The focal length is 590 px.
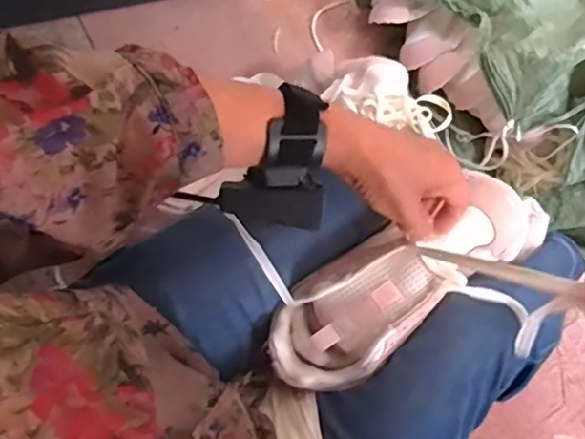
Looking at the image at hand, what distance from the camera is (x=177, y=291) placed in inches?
18.78

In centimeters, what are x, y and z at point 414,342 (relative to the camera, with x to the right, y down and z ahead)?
(10.2, 10.2, 48.6)

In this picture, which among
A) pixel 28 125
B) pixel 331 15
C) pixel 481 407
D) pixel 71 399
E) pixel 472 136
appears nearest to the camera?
pixel 28 125

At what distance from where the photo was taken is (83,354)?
12.62 inches

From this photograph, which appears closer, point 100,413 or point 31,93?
point 31,93

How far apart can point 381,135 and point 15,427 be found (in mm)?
243

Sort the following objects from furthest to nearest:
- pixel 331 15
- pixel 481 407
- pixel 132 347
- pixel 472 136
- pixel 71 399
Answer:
pixel 331 15
pixel 472 136
pixel 481 407
pixel 132 347
pixel 71 399

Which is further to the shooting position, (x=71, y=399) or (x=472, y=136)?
(x=472, y=136)

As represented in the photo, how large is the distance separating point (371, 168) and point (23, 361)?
0.219m

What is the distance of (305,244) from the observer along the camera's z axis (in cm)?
47.5

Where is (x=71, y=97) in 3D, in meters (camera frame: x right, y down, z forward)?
(-0.102, -0.056, 0.279)

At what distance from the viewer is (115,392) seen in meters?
0.334

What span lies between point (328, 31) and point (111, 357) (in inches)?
30.51

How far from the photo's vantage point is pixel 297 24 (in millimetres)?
1003

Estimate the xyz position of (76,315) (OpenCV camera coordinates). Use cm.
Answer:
(-11.6, 5.2, 32.5)

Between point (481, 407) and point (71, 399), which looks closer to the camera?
point (71, 399)

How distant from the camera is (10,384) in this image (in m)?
0.260

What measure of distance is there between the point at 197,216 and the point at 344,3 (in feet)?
2.028

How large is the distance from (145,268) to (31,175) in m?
0.232

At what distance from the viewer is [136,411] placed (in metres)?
0.336

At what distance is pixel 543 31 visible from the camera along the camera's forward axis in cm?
74.3

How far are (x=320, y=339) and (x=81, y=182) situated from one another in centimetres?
25.6

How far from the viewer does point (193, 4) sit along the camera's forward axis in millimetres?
1014
